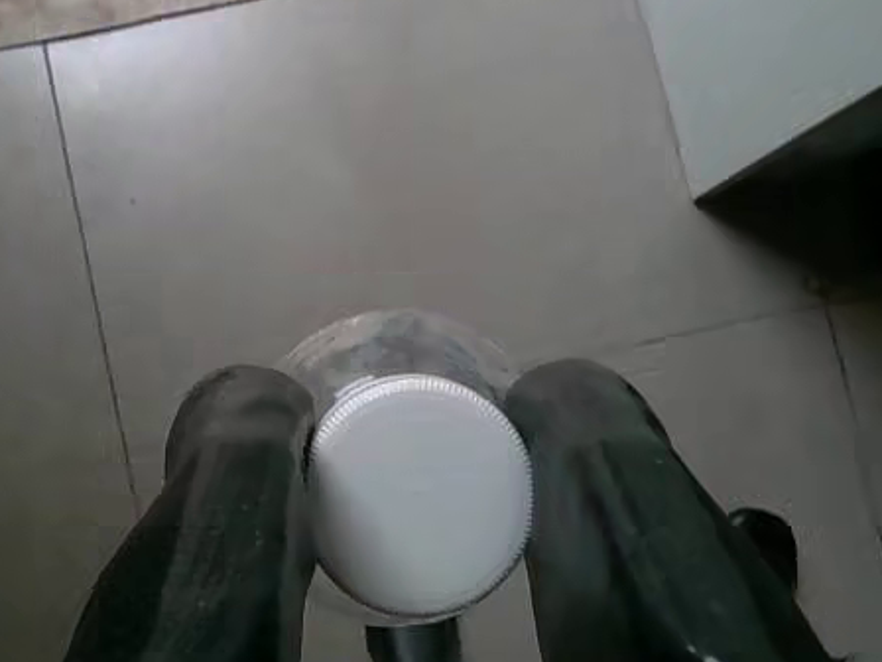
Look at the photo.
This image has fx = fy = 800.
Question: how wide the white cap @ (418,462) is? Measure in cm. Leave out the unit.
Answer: 2.4

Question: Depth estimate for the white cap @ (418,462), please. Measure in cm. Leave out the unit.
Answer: 9.0

